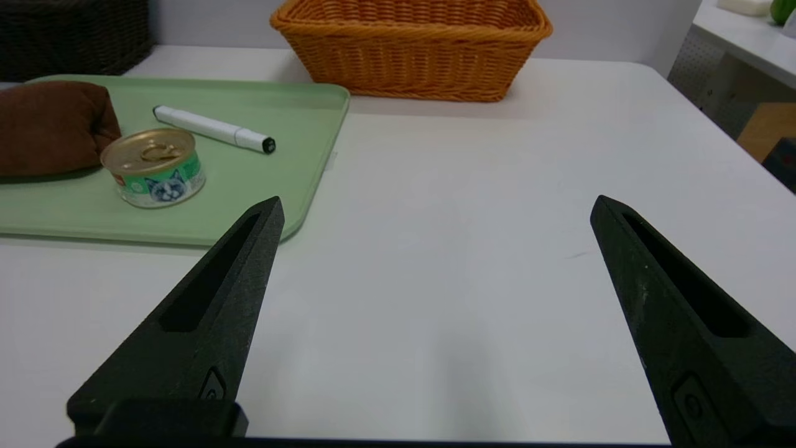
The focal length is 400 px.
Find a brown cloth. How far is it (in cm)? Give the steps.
Location: (59, 125)
Opposite edges: (58, 81), (60, 173)
Apparent size = sqrt((60 - 58)**2 + (173 - 81)**2) = 92 px
Physical size ~ 7.8 cm
Depth = focal length * physical size / apparent size = 400 * 7.8 / 92 = 33.9 cm
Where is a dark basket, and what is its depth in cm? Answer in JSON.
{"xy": [64, 36], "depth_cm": 44.1}
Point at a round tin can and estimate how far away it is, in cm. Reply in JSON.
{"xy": [150, 160], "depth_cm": 30.4}
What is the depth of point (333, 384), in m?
0.210
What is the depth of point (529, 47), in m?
0.396
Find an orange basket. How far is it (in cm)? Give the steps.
Location: (407, 48)
Opposite edges: (294, 50), (532, 50)
Apparent size = 532 - 294 = 238 px
Physical size ~ 24.9 cm
Depth = focal length * physical size / apparent size = 400 * 24.9 / 238 = 41.8 cm
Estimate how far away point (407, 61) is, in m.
0.425
